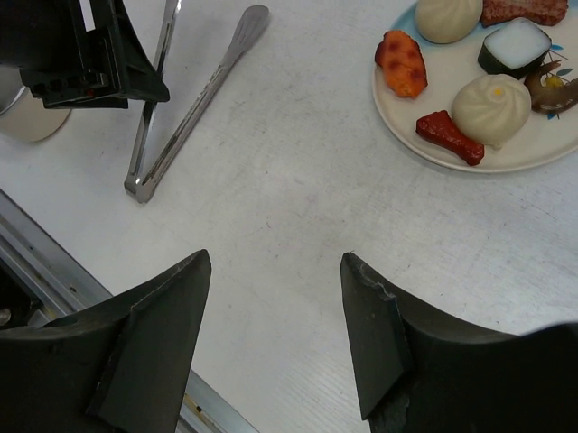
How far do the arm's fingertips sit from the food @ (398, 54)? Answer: Roughly 27.5cm.
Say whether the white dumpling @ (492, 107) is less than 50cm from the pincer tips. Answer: Yes.
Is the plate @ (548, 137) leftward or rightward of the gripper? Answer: Right.
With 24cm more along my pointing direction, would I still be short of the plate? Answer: No.
